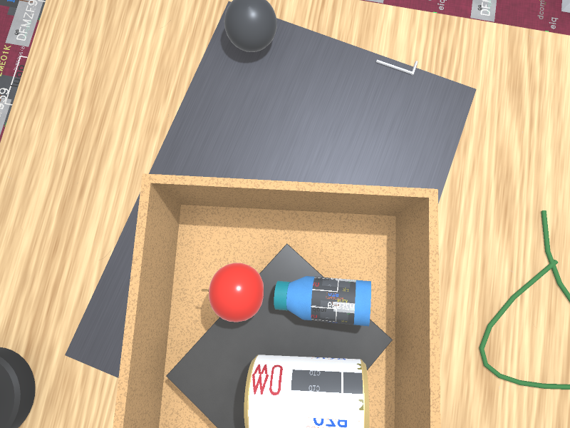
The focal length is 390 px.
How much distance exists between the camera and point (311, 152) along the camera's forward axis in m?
0.524

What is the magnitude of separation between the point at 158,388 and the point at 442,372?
343 mm

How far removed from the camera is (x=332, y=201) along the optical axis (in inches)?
17.19

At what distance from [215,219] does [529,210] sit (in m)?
0.412

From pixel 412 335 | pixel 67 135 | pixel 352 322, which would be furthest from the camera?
pixel 67 135

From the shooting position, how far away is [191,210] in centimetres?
50.8

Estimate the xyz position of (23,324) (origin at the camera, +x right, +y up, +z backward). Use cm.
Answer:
(-32.8, -13.8, -48.8)

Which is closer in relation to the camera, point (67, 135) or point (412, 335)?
point (412, 335)

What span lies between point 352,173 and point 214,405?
0.323 metres

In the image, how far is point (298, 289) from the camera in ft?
1.292

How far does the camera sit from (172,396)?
471mm

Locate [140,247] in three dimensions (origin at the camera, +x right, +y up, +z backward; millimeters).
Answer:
(-143, -33, -383)

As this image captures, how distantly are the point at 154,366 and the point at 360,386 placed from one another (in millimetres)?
234

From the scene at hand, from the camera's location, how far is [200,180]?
0.394 metres

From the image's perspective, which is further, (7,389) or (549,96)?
(549,96)

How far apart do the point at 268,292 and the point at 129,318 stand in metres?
0.145

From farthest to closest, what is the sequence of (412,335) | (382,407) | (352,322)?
(382,407) > (412,335) > (352,322)

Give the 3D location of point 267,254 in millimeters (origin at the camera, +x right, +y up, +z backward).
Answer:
(-22, -52, -499)

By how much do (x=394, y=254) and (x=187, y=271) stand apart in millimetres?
266

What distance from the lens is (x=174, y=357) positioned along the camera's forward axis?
1.569 feet

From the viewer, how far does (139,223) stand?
0.387m

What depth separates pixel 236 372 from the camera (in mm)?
418
